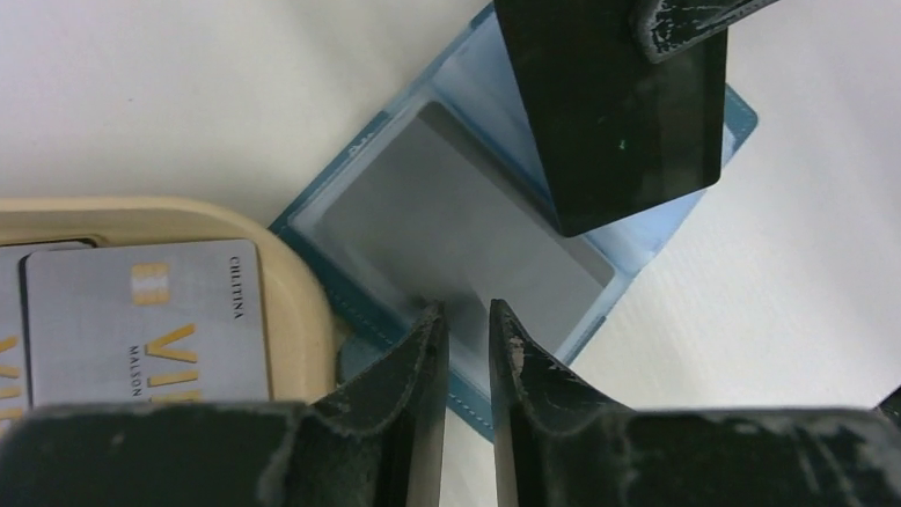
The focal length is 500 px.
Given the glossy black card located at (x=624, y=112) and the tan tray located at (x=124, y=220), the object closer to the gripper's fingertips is the glossy black card.
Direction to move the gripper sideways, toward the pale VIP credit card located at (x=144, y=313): left.
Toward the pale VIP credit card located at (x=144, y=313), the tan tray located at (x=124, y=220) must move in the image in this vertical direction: down.
